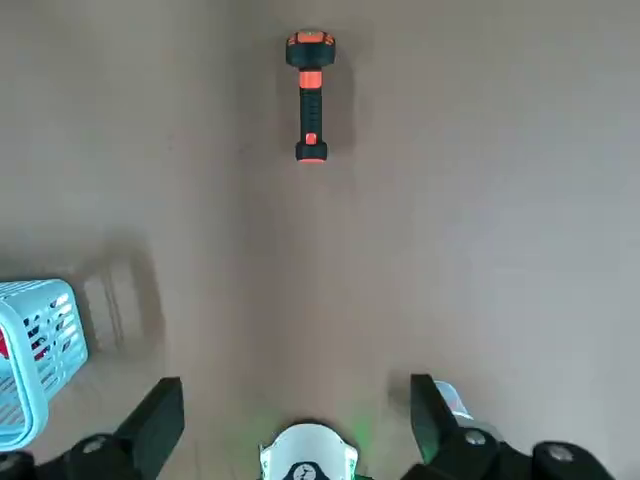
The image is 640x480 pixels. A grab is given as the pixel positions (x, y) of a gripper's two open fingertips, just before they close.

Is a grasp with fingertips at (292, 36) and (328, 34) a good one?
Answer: No

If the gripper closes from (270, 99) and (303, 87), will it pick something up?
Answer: No

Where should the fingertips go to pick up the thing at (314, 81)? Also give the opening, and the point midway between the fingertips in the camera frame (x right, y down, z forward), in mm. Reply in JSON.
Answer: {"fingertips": [[293, 100], [328, 100]], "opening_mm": 51, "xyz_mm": [-15, -206, 563]}

